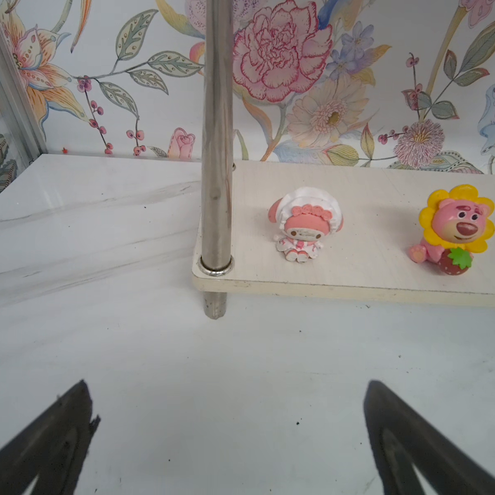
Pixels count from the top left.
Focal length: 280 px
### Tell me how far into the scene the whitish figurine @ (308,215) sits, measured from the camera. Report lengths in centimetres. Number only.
21.2

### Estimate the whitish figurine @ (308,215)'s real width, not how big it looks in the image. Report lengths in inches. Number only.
1.7

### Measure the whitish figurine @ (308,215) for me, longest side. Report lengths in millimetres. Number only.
64

